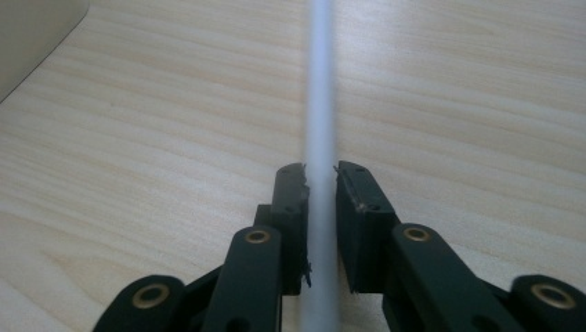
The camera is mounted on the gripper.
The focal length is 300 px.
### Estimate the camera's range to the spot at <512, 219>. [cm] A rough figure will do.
Maybe 11 cm.

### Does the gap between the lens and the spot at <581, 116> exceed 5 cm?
Yes.

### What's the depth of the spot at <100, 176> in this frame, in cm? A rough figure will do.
About 12 cm from the camera.

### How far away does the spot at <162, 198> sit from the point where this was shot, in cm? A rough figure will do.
12 cm.

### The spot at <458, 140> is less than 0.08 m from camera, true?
No.

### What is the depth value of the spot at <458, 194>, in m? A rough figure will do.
The camera is 0.12 m from the spot at <458, 194>.

